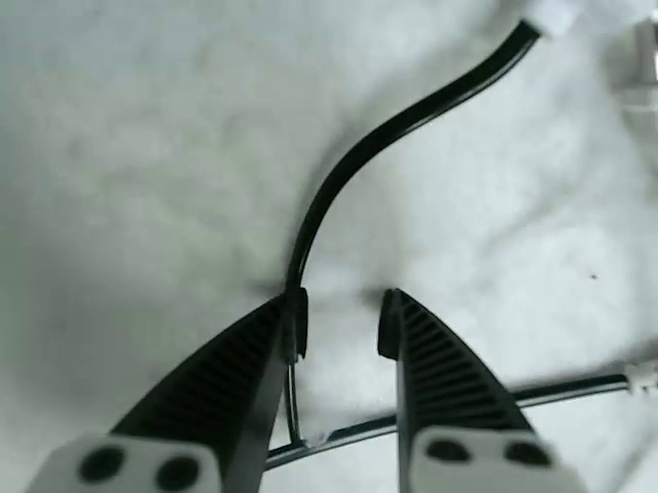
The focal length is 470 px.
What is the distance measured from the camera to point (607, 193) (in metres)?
0.11

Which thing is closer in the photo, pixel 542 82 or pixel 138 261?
pixel 542 82

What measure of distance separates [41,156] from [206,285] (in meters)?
0.05

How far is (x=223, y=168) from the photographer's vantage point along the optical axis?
0.12m

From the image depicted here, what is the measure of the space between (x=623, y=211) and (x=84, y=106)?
132 millimetres

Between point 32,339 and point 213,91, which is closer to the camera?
point 213,91

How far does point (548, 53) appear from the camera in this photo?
0.10m

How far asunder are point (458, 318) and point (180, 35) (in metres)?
0.10

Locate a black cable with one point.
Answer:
(350, 165)

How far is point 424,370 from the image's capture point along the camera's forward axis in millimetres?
97

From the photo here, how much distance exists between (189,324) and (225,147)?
5.1 cm

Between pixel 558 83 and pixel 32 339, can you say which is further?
pixel 32 339

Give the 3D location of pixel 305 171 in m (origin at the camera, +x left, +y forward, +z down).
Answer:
(0.004, 0.115, -0.017)

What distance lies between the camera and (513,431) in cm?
8.1

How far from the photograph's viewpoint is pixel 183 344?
13.3cm

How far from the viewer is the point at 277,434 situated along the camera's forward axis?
0.472 feet

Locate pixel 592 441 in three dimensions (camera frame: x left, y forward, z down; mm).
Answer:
(-80, 139, 60)

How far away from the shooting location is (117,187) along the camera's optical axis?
0.390 ft
